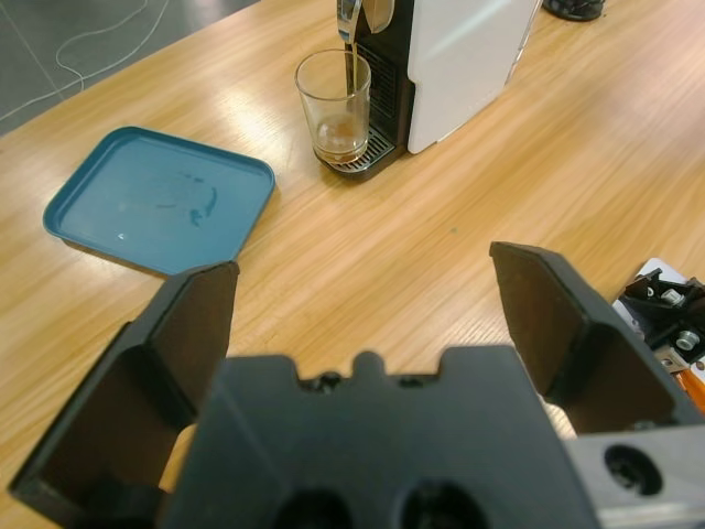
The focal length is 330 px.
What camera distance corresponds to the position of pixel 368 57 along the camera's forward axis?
32.1 cm

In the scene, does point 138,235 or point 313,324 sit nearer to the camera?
point 313,324

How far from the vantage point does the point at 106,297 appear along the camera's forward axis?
1.125 ft

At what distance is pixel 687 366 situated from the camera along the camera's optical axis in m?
0.275

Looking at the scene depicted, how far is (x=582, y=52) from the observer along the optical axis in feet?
1.606

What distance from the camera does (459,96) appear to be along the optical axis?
0.379 meters

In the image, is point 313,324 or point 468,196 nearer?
point 313,324

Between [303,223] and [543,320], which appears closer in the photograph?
[543,320]

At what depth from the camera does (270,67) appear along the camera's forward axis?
47.9 centimetres

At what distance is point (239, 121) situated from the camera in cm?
43.8

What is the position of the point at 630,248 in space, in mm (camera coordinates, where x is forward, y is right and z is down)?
(360, 300, -41)

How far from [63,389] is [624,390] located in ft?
1.383

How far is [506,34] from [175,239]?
1.399 feet

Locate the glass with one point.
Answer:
(335, 100)

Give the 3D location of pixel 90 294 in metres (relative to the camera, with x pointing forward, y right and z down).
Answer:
(0.344, -0.285, 0.010)

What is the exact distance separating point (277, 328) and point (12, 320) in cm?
28.2

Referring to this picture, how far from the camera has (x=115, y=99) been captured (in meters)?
0.455
